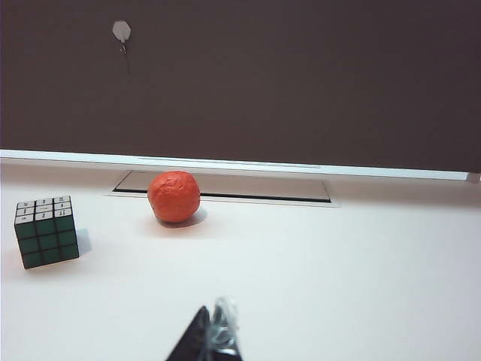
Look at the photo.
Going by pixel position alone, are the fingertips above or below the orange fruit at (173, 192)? Below.
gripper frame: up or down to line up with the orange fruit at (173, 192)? down
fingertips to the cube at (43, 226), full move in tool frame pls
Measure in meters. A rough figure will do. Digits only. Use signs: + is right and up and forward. -0.21, -0.16, 0.23
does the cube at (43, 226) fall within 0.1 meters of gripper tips No.
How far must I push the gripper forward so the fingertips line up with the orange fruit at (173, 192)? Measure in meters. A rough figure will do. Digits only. 0.31
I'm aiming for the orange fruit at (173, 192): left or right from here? left
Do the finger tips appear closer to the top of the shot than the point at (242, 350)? Yes.
